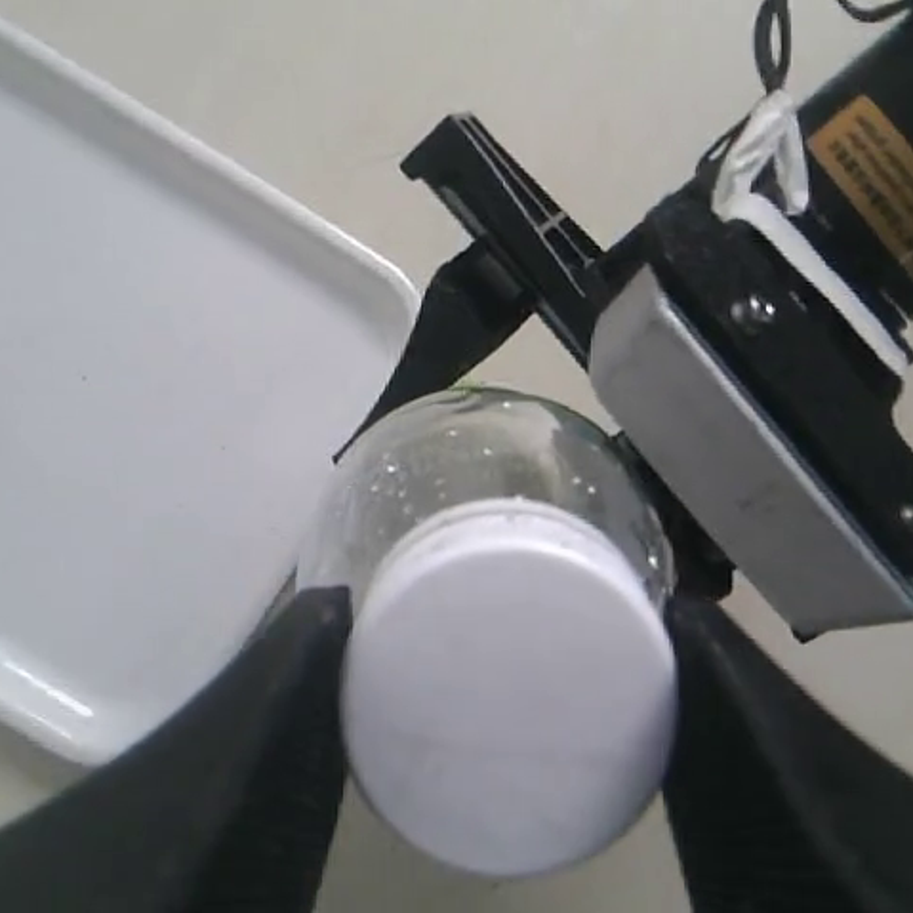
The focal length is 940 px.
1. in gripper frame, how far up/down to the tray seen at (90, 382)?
down: 0.033 meters
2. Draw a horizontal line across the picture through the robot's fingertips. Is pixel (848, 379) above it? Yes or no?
yes
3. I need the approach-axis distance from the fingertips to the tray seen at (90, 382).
0.209 meters
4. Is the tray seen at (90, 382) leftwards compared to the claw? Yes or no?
yes
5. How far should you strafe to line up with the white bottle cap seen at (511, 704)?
left: 0.001 meters
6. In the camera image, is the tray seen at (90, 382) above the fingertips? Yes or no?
yes
